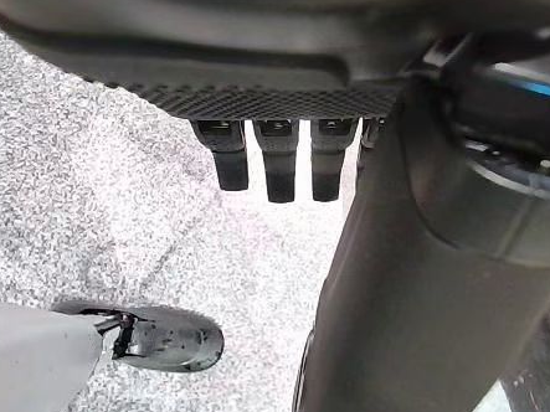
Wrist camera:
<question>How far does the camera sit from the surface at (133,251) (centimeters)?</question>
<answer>approximately 48.2 centimeters</answer>
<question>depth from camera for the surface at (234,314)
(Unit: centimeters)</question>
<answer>approximately 49.6 centimeters</answer>
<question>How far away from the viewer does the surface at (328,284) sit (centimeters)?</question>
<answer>approximately 7.7 centimeters</answer>
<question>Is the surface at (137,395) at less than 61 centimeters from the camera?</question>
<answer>yes</answer>
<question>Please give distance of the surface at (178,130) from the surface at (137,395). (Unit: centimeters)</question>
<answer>approximately 33.8 centimeters</answer>
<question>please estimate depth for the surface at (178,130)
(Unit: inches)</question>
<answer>approximately 21.2 inches</answer>
